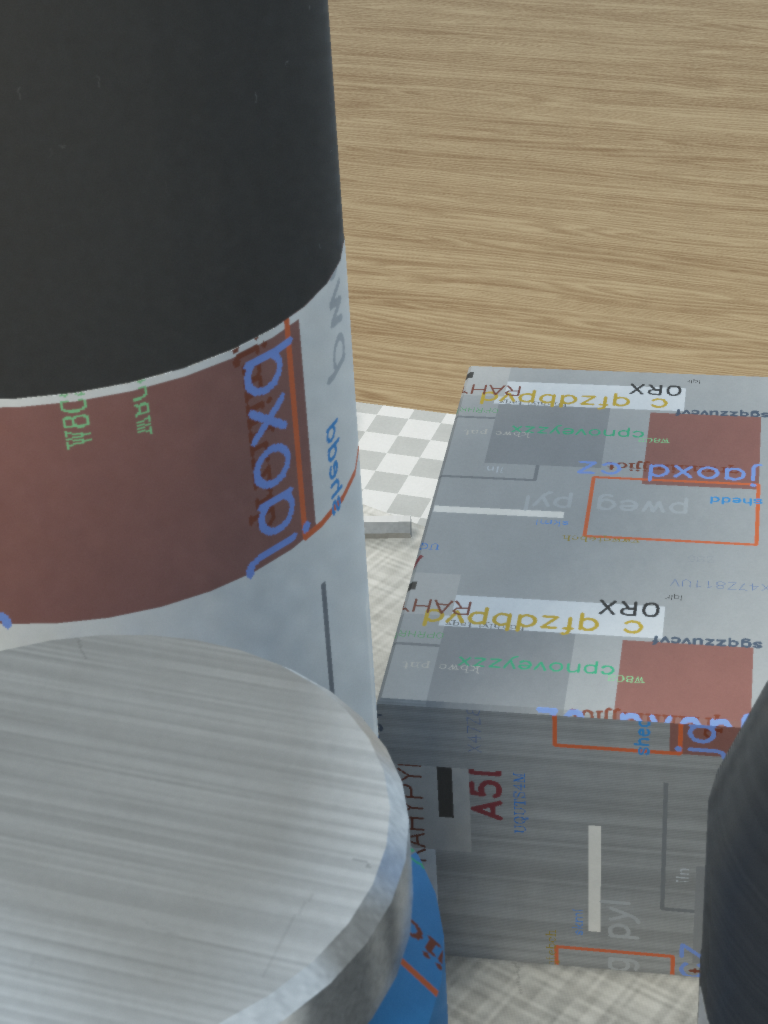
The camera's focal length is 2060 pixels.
direct distance the surface at <374, 587>–the surface at <361, 172>	209 cm
the surface at <483, 445> / the surface at <503, 514> distance	3 cm
distant one of the surface at <483, 445>, the surface at <146, 410>	The surface at <483, 445>
depth reading for the surface at <286, 574>	31 cm
measured distance the surface at <146, 410> to the surface at <286, 574>	4 cm
